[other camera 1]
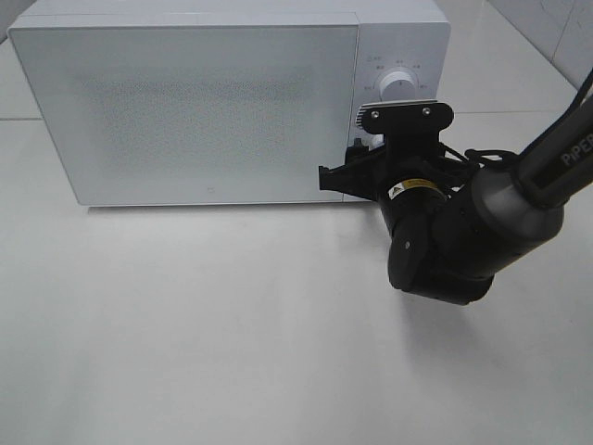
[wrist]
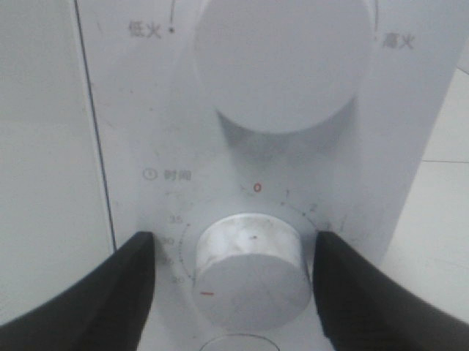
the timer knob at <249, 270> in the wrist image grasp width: 0.034 metres
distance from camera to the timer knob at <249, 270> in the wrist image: 0.106 metres
